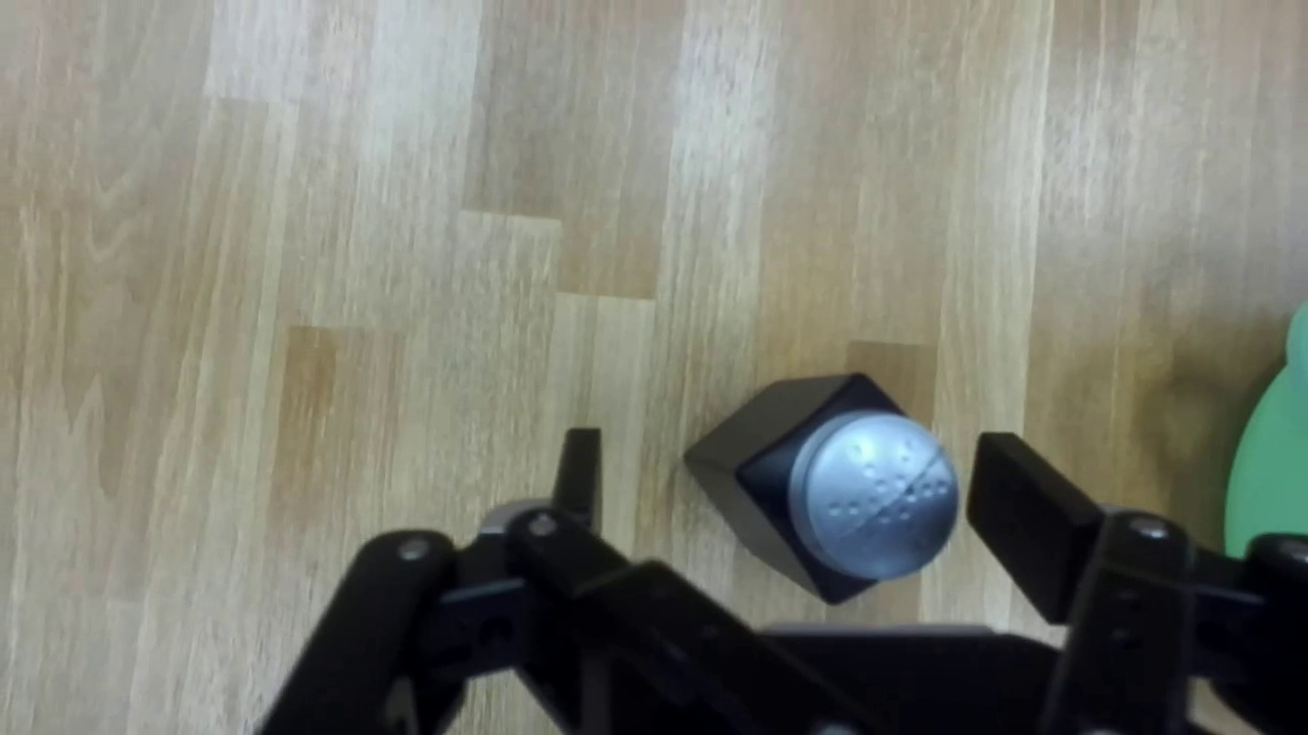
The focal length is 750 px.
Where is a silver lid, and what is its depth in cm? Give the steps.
Position in the image: (874, 481)
Edge pixels: (789, 495), (958, 495)
Size in pixels = 958 - 789 = 169 px
Physical size ~ 3.0 cm
Depth = focal length * physical size / size in pixels = 750 * 3.0 / 169 = 13.3 cm
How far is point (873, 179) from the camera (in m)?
0.212
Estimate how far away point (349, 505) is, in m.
0.190
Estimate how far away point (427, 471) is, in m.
0.193
